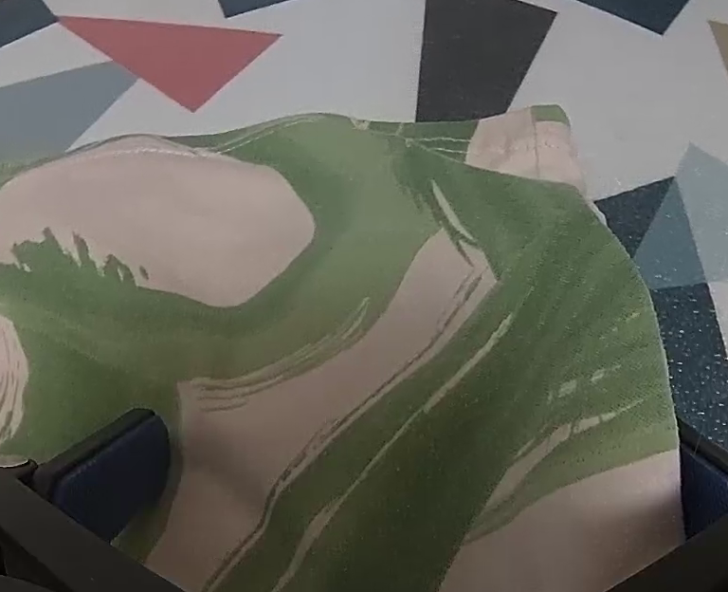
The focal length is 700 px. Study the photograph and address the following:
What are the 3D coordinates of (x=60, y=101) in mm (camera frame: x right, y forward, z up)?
(-122, 263, 76)

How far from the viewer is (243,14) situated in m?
0.281

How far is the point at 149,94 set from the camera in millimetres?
255

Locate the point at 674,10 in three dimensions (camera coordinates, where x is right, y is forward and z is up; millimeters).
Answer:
(124, 253, 113)

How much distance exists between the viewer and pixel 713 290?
6.85 inches

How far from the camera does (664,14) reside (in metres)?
0.252

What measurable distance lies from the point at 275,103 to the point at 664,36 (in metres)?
0.147

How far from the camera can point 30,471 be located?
0.299 feet

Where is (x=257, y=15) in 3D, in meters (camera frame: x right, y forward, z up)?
(-0.045, 0.280, 0.115)

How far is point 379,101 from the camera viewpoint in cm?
23.4

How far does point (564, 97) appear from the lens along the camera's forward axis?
226 mm

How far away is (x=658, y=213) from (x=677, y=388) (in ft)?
0.186

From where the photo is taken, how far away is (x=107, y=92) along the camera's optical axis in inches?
10.27

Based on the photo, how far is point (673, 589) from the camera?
63 mm
